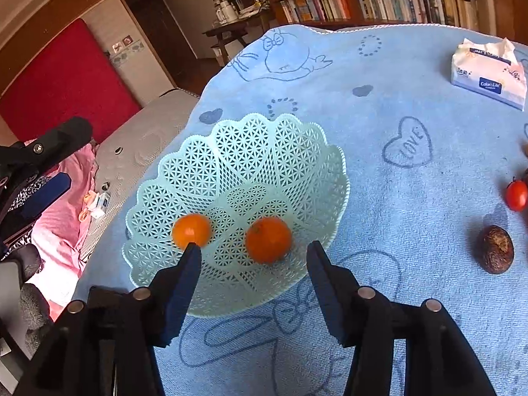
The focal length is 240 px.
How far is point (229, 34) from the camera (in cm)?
271.6
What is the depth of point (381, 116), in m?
0.26
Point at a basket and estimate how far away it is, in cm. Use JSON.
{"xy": [257, 166], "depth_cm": 27.4}
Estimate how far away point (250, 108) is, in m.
0.34
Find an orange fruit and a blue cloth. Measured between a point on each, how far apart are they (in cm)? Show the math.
Orange fruit: at (267, 237), depth ≈ 18.3 cm
Blue cloth: at (433, 153), depth ≈ 19.7 cm
Offset across the image ≈ 19.2 cm
Depth offset = 19.7 − 18.3 = 1.4 cm
Total distance = √(offset across the image² + depth offset²) = √(19.2² + 1.4²) = 19.3 cm
